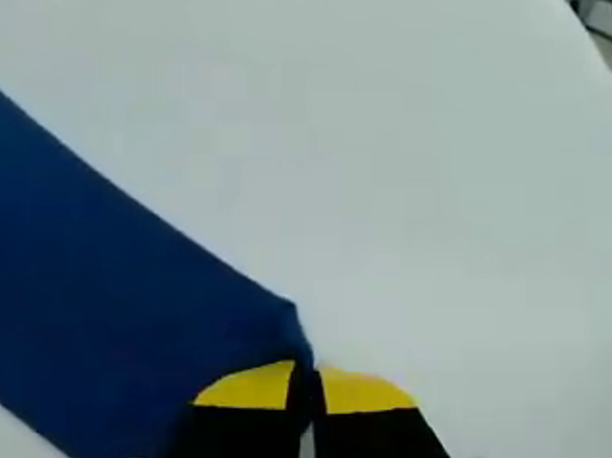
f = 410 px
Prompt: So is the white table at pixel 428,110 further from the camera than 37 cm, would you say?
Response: No.

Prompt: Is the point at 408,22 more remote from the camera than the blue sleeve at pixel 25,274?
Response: Yes.

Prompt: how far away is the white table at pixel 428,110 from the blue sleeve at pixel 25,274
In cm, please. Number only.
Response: 20.0

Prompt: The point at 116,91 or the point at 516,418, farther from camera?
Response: point at 116,91

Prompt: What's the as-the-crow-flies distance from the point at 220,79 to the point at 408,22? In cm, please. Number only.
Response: 13.8

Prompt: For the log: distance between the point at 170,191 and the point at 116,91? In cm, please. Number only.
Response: 7.5

